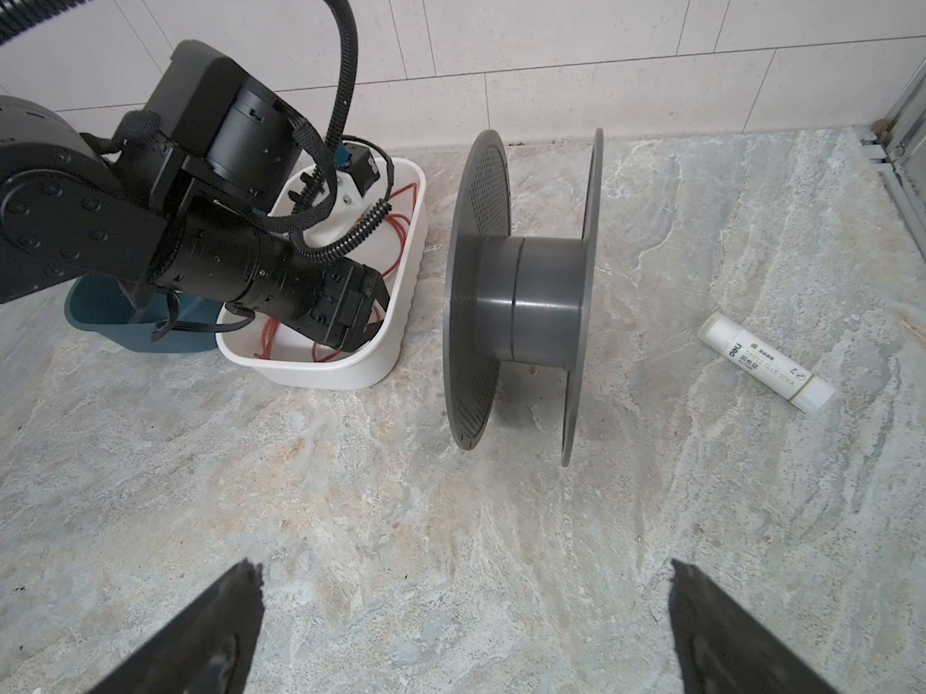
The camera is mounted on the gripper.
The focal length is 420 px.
depth to the glue stick at pixel (x=767, y=362) = 323mm
the glue stick at pixel (x=767, y=362) offset left or right = 240mm right
